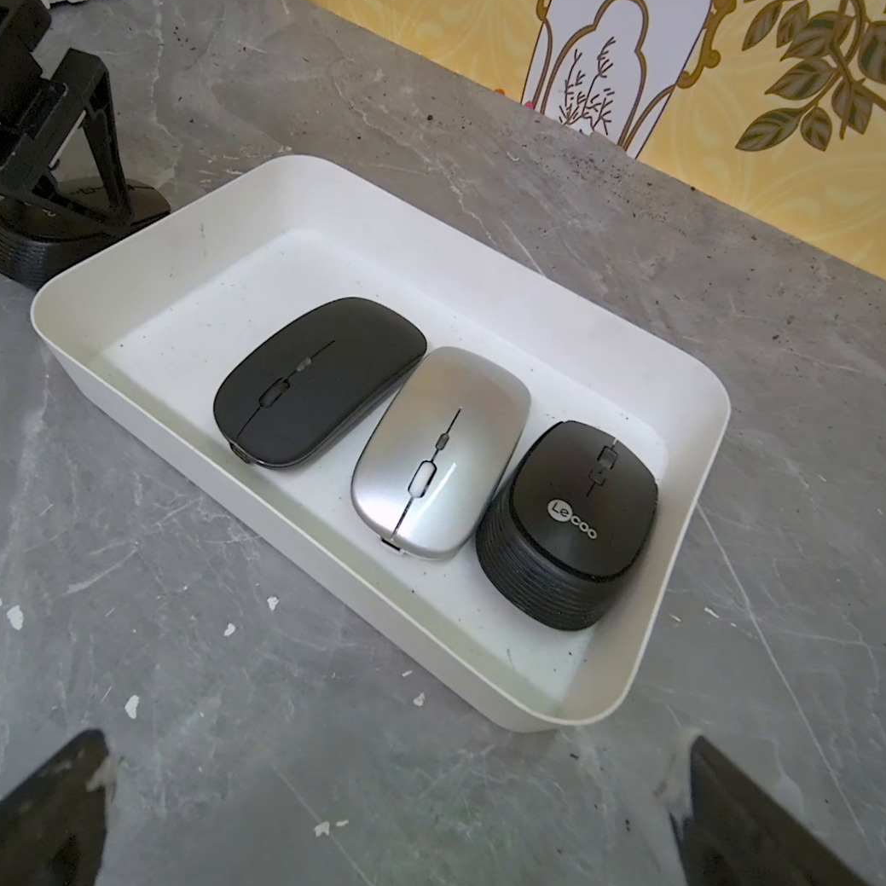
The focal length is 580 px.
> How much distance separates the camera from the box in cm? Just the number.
25.8
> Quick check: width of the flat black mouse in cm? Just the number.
5.8
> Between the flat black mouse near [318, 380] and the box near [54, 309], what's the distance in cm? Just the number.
12.2
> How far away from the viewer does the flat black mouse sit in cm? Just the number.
26.9
